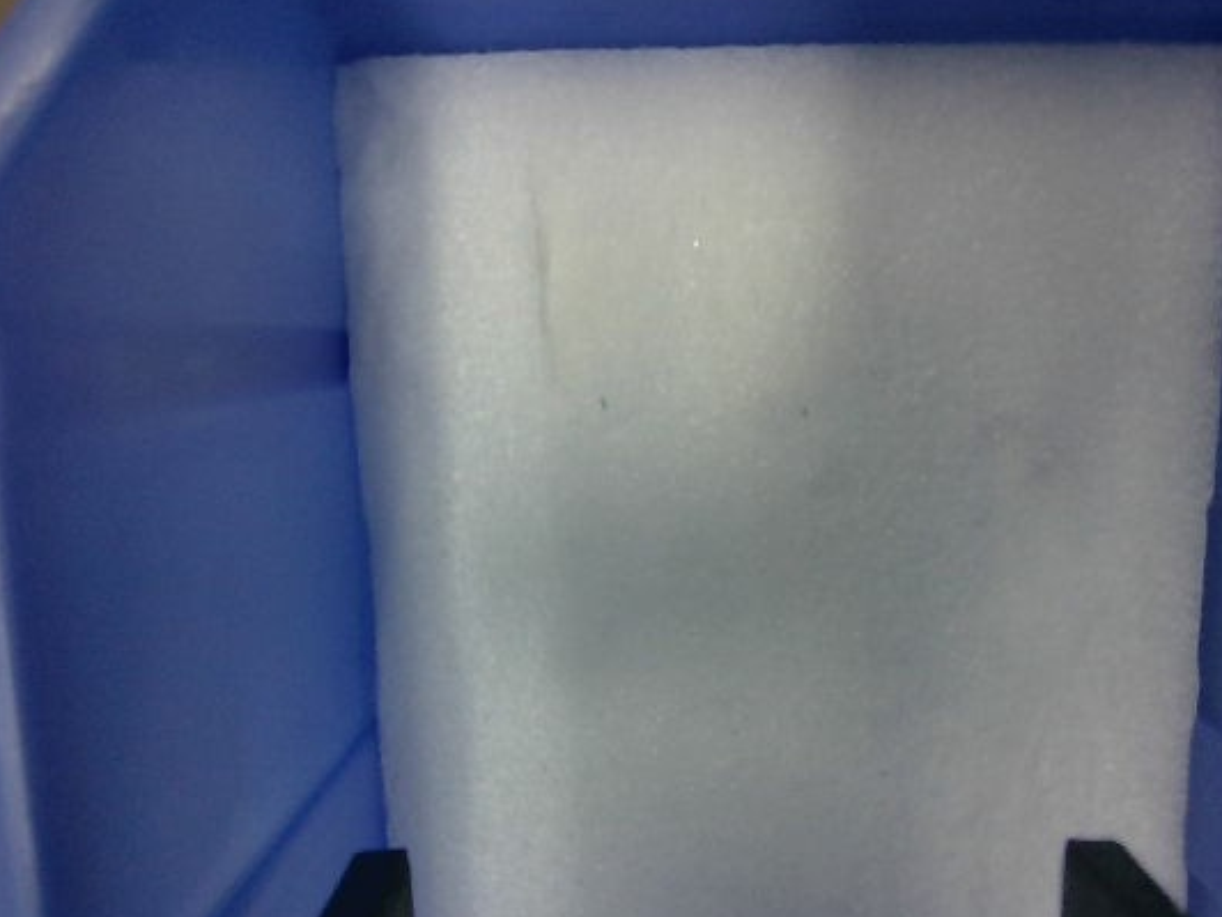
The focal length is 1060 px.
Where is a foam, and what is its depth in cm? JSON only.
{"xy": [789, 371], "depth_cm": 21.4}
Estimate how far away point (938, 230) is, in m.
0.21
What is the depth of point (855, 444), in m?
0.21
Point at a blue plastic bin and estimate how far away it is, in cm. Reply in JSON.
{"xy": [136, 566], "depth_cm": 14.1}
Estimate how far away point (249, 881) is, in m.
0.17
